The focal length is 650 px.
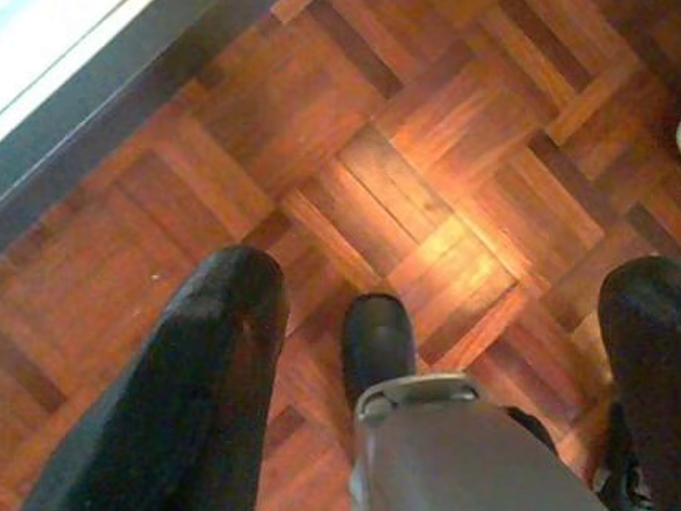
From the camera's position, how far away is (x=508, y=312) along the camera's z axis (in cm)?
65.7

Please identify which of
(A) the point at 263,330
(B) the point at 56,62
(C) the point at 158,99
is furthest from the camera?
(C) the point at 158,99

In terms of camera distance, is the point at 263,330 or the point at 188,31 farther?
the point at 188,31

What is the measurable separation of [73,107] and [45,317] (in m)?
0.225

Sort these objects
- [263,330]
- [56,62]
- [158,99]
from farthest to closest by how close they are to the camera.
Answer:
[158,99], [56,62], [263,330]

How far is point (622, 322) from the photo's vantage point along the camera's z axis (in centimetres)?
9.3

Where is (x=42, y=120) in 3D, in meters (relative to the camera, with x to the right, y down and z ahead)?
(-0.232, -0.106, 0.530)

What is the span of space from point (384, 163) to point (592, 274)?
0.805 ft

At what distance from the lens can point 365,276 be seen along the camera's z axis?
659 millimetres

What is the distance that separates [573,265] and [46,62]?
50.8 cm

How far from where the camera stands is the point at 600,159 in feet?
2.134

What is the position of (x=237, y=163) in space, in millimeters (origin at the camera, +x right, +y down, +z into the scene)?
(-101, -92, 657)

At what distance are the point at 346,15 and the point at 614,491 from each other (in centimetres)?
54.4

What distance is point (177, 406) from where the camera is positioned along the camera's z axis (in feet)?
0.217

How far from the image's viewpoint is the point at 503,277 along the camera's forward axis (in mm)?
657

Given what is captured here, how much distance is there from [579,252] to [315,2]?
14.59 inches

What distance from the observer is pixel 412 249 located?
658mm

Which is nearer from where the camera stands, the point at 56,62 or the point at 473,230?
the point at 56,62

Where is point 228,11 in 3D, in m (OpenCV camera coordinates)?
(-0.101, -0.221, 0.596)

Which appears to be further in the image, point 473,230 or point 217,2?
point 473,230

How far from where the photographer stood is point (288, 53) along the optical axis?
0.656m

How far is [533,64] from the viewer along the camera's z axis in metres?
0.650

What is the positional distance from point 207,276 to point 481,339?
23.51 inches
